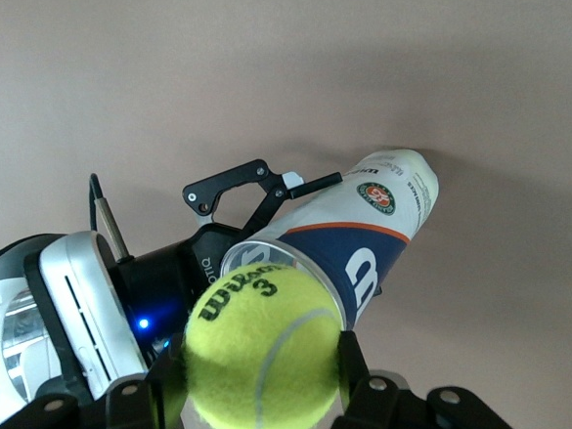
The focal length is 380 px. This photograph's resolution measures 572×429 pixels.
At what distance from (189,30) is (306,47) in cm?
15.5

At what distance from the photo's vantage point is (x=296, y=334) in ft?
0.425

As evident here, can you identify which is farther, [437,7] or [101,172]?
[101,172]

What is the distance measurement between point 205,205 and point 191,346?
5.85 inches

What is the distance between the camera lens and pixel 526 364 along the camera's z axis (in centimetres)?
35.1

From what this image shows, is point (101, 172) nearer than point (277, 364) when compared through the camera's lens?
No

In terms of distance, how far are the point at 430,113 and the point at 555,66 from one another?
0.090 m

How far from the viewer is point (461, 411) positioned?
0.322 ft

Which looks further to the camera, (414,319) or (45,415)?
(414,319)

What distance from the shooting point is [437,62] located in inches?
11.85

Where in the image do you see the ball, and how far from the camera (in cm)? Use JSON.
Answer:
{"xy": [262, 351], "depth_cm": 12.5}

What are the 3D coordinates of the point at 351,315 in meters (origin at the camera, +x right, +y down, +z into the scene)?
(0.032, 0.049, 0.185)

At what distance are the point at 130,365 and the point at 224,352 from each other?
11.2 cm

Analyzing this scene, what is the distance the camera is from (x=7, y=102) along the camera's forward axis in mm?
722

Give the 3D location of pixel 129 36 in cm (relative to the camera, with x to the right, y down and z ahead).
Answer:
(-20.1, -22.9, 48.1)

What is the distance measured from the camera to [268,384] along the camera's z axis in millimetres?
124

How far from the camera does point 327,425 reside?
21.62 inches

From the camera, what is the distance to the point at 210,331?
132 millimetres
